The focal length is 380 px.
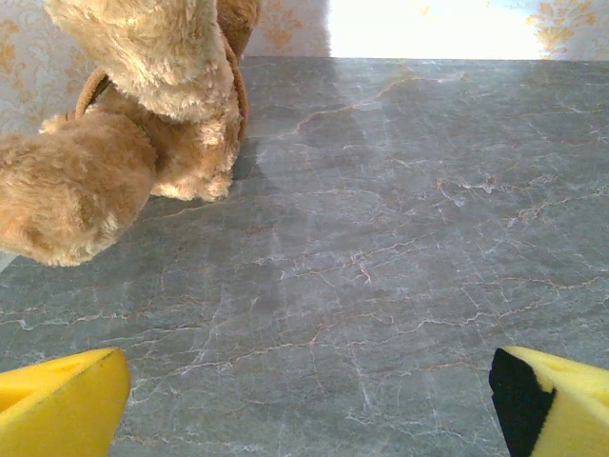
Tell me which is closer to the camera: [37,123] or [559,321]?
[559,321]

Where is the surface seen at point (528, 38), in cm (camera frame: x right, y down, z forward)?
(22.9, -19.1, 37.2)

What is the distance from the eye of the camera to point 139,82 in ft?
0.497

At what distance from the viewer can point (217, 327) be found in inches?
7.69

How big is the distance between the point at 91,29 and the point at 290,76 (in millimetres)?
297

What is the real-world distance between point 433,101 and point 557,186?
0.137 metres

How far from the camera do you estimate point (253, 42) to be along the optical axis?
1.465 feet

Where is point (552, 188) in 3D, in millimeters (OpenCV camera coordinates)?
(167, -27, 246)

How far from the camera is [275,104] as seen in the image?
0.363m

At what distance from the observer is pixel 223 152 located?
0.243 metres

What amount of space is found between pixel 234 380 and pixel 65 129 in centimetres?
14.9

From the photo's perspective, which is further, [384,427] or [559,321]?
[559,321]

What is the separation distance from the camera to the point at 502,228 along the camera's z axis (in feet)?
0.740

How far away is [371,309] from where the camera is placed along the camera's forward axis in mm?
194

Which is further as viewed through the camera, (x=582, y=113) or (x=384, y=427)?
(x=582, y=113)

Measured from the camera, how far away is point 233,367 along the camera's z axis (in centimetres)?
18.0

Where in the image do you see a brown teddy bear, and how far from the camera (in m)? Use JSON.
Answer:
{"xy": [124, 125], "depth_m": 0.206}

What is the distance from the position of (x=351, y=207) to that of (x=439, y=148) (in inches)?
3.77
